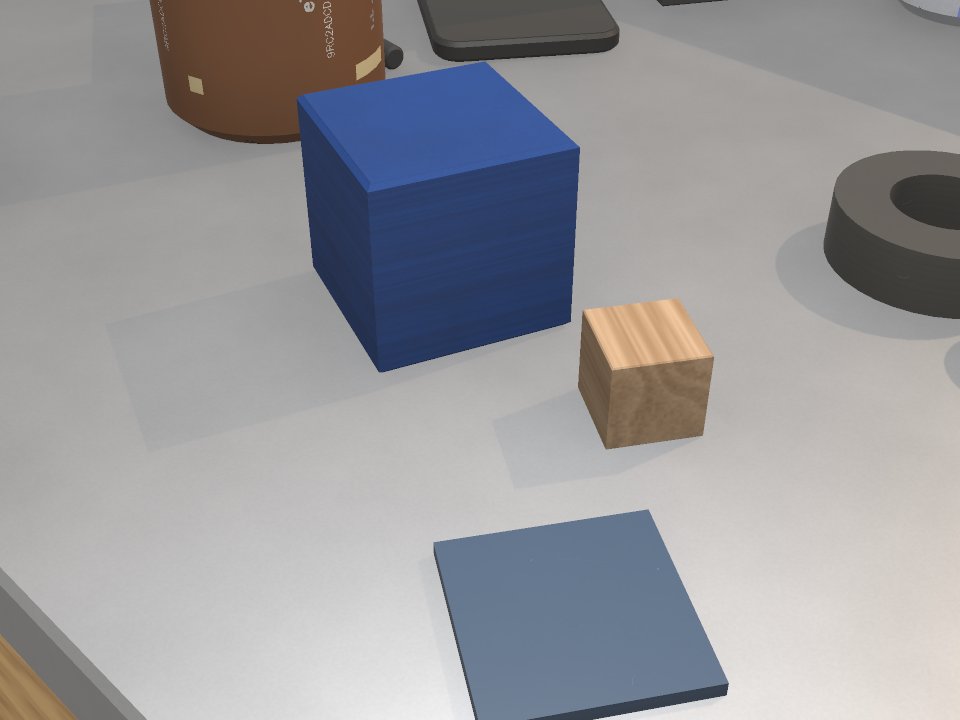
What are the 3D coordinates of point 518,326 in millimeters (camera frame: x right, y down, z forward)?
(10, -9, 324)

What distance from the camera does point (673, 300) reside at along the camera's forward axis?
29.8cm

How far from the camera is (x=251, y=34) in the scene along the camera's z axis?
38.8cm

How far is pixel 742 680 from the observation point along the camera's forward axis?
23.7 cm

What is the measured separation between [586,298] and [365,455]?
88mm

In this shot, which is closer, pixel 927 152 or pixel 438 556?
pixel 438 556

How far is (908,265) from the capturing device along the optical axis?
0.330 metres

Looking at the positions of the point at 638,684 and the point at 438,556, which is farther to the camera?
the point at 438,556

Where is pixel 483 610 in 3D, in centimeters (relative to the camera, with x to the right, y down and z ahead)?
(0.1, 5.1, 24.6)

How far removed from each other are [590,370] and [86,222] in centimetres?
17.5

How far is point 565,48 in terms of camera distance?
1.557 feet

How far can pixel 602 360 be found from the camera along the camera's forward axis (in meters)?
0.283

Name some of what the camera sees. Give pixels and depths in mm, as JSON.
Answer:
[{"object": "cube", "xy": [644, 373], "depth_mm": 278}, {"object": "tile", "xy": [575, 621], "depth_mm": 244}]

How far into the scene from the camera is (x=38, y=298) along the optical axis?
34.2 cm

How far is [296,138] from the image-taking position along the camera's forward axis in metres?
0.416

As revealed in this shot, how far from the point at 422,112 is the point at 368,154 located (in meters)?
0.026

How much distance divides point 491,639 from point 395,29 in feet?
1.063
